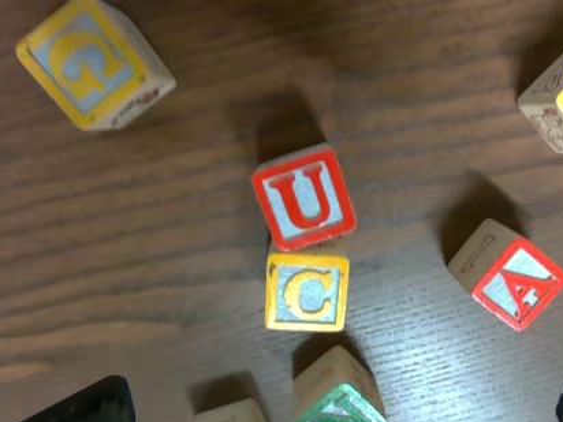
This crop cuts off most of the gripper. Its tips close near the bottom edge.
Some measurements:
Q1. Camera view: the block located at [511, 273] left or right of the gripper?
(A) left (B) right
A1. (B) right

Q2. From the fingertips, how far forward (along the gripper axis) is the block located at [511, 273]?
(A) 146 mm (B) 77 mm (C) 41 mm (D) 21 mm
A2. (B) 77 mm

